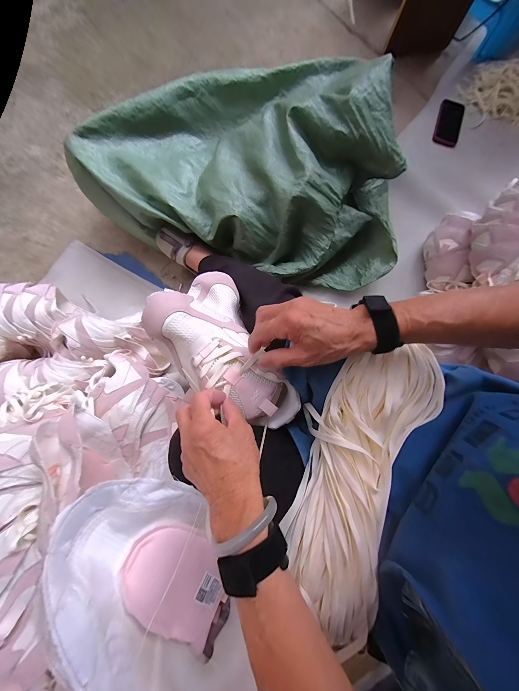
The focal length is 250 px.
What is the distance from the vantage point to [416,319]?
0.787ft

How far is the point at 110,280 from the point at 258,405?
0.665m

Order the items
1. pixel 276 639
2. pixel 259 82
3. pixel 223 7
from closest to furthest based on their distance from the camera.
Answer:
1. pixel 276 639
2. pixel 259 82
3. pixel 223 7

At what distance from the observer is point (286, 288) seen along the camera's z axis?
0.423 meters

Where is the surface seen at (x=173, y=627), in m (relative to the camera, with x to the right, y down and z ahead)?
(-0.084, 0.274, 0.246)

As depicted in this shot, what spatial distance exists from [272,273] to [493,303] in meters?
0.477

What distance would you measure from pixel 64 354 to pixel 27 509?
30.8cm

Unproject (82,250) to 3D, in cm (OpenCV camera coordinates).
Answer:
(-53.0, -28.5, 75.8)

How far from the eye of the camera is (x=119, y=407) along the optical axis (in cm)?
47.6

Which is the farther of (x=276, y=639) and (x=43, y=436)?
(x=43, y=436)

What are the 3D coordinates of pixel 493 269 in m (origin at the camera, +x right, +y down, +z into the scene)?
(0.519, -0.168, 0.559)

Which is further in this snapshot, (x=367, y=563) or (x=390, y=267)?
(x=390, y=267)

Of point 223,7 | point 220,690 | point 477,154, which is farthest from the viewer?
point 223,7

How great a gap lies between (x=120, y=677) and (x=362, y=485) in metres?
0.271

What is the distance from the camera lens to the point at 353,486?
0.971 ft

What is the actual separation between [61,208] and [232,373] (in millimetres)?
894

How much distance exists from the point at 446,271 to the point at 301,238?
42.1cm

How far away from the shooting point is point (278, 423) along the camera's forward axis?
359 mm

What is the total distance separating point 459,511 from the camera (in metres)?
0.220

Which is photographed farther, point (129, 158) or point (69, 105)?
point (69, 105)

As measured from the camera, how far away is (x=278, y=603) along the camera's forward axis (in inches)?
7.42

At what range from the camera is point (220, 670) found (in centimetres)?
25.4

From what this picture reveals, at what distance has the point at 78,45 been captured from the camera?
95.9 cm
